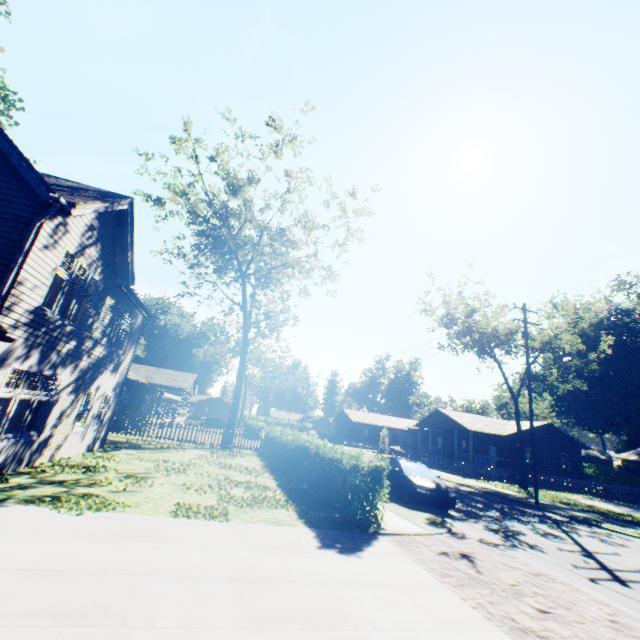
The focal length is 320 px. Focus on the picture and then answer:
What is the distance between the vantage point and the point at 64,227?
900 centimetres

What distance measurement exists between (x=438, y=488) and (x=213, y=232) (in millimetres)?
20268

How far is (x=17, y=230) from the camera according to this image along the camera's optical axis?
7.98 meters

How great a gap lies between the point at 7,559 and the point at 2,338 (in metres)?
4.64

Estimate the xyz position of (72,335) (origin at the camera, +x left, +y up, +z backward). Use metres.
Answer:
(8.27, -0.52, -10.69)

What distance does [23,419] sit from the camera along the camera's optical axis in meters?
9.56

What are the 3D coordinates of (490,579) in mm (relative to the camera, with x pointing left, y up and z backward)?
(-3401, -5176, -6383)

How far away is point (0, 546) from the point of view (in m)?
4.91

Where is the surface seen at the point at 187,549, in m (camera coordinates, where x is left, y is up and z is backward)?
(2.39, -4.14, -5.78)

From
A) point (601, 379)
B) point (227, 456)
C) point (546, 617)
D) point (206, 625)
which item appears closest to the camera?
point (206, 625)

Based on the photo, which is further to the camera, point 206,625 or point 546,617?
point 546,617

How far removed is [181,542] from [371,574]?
3597mm

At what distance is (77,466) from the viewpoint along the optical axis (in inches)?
426

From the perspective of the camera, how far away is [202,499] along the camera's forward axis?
921cm

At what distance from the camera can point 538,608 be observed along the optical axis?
17.9ft

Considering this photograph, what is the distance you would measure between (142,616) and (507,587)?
20.8 feet

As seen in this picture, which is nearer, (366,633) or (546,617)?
(366,633)

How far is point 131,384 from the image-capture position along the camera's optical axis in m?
26.7

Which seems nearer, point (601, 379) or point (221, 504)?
point (221, 504)

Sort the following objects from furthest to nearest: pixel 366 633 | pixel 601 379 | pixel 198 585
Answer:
1. pixel 601 379
2. pixel 198 585
3. pixel 366 633

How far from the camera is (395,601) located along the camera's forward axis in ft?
16.5

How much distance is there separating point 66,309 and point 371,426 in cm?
5768

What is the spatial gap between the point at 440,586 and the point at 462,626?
50.5 inches
